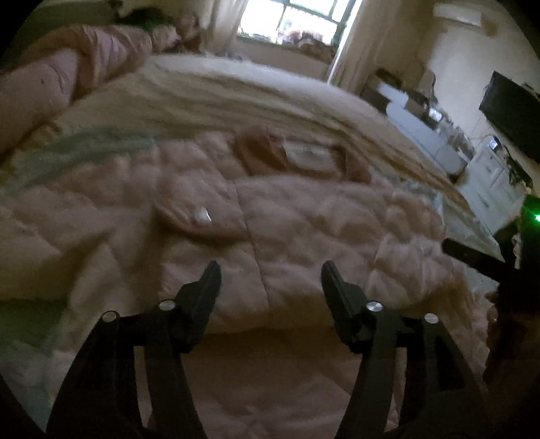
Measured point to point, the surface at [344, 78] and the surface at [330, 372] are 2728 mm apart.
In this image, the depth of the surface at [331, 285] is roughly 98 mm.
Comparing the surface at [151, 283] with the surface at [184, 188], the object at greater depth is the surface at [184, 188].
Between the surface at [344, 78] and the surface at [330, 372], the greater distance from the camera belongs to the surface at [344, 78].
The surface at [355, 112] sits 793 mm from the camera.
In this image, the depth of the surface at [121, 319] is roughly 60 mm.
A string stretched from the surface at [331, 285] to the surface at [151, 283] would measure 123 mm.
